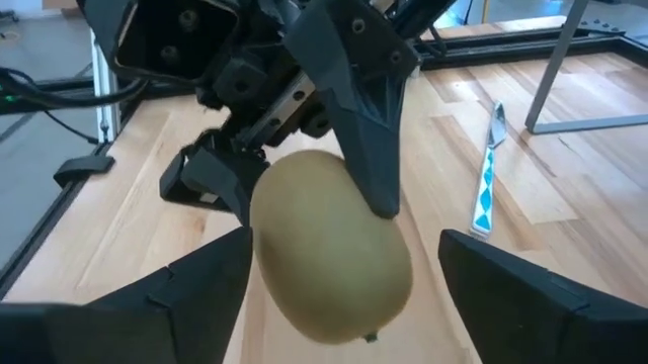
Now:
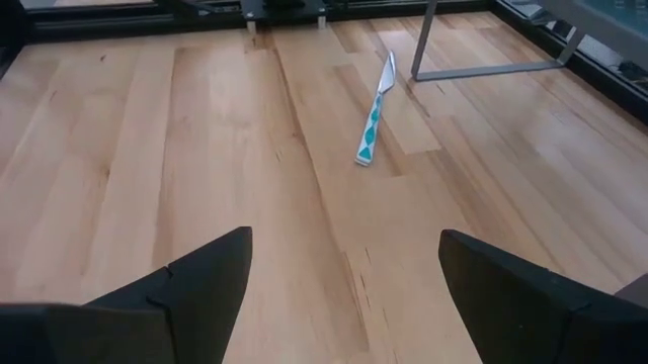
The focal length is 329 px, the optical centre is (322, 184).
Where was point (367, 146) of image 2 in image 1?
[484, 212]
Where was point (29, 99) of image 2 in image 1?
[141, 149]
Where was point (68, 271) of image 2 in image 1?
hidden
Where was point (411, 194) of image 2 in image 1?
hidden
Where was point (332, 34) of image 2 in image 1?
[427, 83]
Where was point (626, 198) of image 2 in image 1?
out of view
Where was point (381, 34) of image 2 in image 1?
[482, 82]
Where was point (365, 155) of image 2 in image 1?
[482, 224]
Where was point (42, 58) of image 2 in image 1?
[155, 111]
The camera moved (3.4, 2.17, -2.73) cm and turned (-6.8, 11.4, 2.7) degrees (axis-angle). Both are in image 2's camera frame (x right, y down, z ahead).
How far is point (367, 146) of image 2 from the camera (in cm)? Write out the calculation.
Same point in image 1: (484, 212)
Lens distortion: small
With the camera's turn undone = (484, 212) rotated by (6.8, -11.4, -2.7) degrees = (409, 167)
Disparity in x = 409 - 367 = 42 px
Pixels from centre = 409 - 322 = 87 px
Depth = (focal length * move right - pixels from centre * move ahead) / disparity = (329 * 3.4 - 87 * (-2.73)) / 42 = (1118.6 - (-237.51)) / 42 = 1356.11 / 42 = 32.3 cm
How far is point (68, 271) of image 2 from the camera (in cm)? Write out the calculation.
Same point in image 1: hidden, so can't triangulate
Estimated depth: about 23.6 cm
